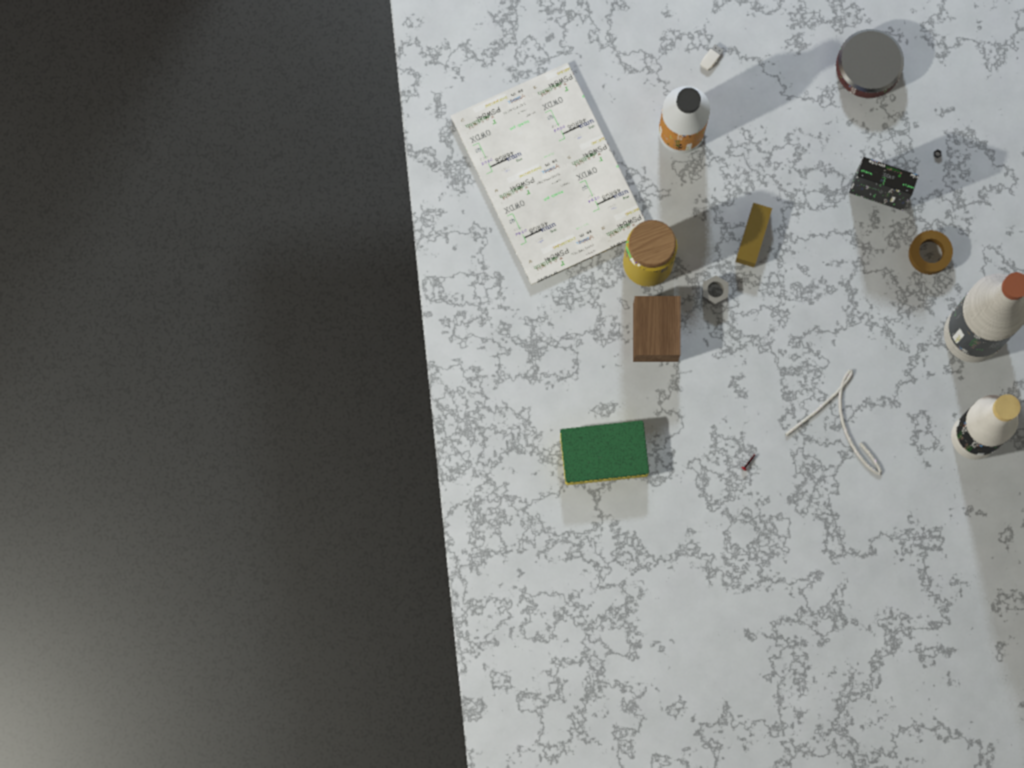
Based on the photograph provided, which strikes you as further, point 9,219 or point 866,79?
point 9,219

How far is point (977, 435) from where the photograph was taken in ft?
10.76

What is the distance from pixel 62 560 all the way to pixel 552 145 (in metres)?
1.12

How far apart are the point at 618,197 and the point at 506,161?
0.15 metres

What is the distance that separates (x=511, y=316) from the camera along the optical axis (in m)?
3.45

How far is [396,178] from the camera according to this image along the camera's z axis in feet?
13.75

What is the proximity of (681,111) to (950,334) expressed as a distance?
44.1cm

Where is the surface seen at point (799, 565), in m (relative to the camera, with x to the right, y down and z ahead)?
(0.361, 0.228, 3.393)

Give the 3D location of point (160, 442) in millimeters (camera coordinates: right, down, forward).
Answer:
(-536, 89, 4122)

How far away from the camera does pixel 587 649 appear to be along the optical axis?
3375 mm

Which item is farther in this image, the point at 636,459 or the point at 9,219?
the point at 9,219

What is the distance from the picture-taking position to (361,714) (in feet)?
13.29

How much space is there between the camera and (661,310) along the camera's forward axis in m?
3.40

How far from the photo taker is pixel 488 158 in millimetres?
3473

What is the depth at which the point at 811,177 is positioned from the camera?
347.8 centimetres

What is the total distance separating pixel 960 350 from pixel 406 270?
1066 mm

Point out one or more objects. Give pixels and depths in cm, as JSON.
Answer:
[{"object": "can", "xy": [869, 63], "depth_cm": 346.7}]
